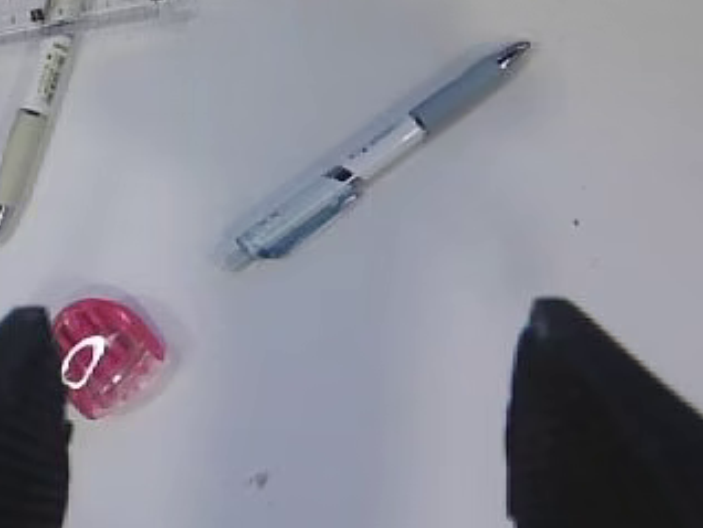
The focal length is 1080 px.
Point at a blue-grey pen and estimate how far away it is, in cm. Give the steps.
Position in the image: (301, 213)
Endpoints: (228, 267), (529, 45)
Size in the image = sqrt((529 - 228)^2 + (267 - 45)^2) = 374 px
Actual size ≈ 14.6 cm
Distance from the camera = focal length * actual size / size in the image = 1080 * 14.6 / 374 = 42.2 cm
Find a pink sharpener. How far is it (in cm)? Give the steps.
Position in the image: (111, 347)
Endpoints: (82, 301), (130, 397)
Size in the image = sqrt((130 - 82)^2 + (397 - 301)^2) = 107 px
Actual size ≈ 4.0 cm
Distance from the camera = focal length * actual size / size in the image = 1080 * 4.0 / 107 = 40.4 cm
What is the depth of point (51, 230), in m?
0.432
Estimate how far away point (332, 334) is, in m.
0.411
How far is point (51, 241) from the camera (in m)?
0.431
